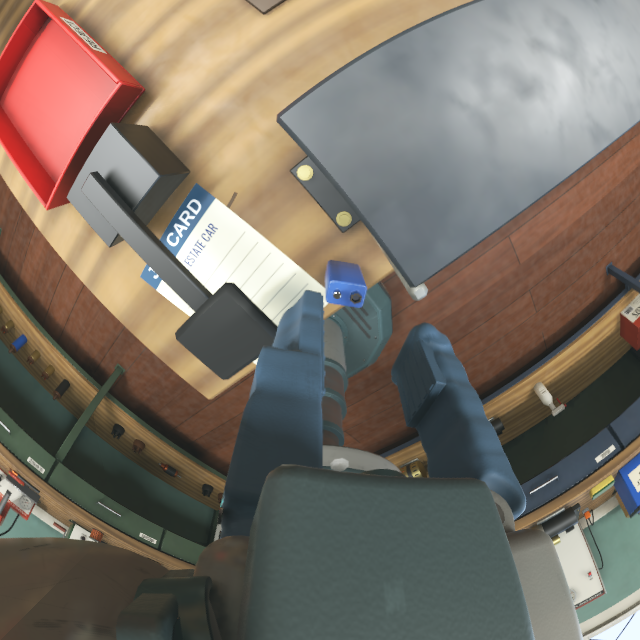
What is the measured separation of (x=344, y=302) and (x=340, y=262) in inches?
1.71

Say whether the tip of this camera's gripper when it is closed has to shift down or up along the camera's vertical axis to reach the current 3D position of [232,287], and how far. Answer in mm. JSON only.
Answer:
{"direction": "up", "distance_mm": 20}

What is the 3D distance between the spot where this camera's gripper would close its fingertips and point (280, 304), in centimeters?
10.9

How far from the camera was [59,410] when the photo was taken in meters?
1.31

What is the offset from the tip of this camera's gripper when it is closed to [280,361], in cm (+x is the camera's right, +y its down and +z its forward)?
(-1.0, 1.2, -6.3)

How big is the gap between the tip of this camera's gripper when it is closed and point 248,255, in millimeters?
112

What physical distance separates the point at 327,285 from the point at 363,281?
2.5cm

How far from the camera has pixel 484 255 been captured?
105.3 cm

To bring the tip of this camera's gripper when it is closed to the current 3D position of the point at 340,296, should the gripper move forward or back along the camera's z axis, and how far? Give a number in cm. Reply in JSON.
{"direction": "forward", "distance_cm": 4.6}

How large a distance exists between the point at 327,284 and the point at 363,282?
0.98 inches

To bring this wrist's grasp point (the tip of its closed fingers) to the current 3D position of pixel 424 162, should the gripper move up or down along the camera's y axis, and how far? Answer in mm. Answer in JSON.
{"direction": "up", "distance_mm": 59}

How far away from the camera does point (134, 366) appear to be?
1.35m

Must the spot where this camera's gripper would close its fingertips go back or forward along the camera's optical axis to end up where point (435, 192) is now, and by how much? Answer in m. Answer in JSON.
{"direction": "back", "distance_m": 0.050}

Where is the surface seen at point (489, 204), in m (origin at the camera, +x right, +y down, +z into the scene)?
(0.069, -0.047, 0.102)

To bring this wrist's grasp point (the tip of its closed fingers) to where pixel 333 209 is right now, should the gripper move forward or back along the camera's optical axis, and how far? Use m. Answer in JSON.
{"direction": "forward", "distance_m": 0.059}

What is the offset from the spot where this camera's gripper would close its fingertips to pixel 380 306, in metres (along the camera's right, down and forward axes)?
(0.201, -0.045, 0.814)

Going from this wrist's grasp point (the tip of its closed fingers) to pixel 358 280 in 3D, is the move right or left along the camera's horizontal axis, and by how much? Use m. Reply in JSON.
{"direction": "right", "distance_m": 0.028}

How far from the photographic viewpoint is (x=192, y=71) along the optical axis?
0.507 feet

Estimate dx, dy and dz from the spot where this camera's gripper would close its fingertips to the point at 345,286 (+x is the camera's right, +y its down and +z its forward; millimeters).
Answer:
(19, -23, 47)

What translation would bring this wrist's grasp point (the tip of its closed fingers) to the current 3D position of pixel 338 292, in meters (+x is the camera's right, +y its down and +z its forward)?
(0.014, -0.019, 0.044)
